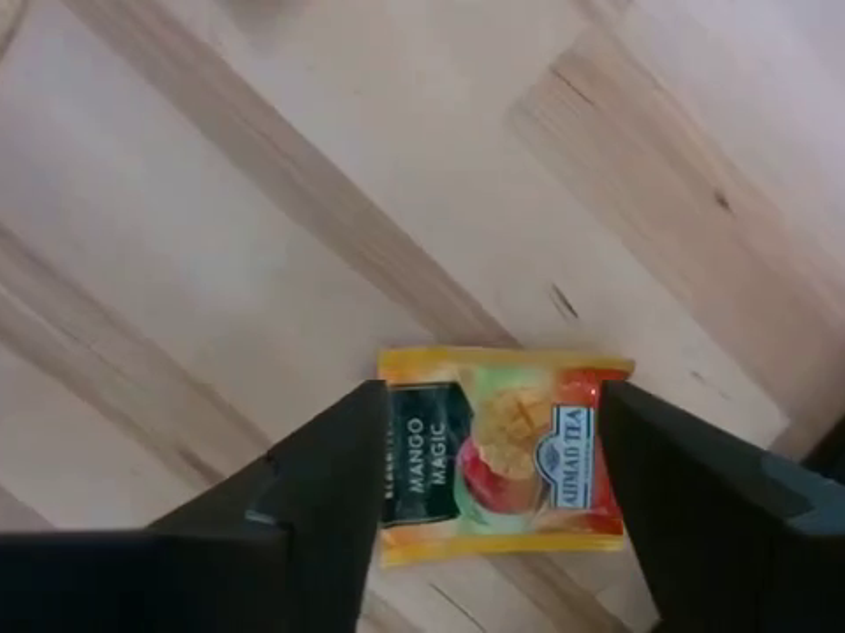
**Question:** How far is the yellow-and-orange tea sachet seen at (504, 452) from the end effector fingertips?
(A) 101 millimeters
(B) 61 millimeters
(C) 36 millimeters
**Answer:** B

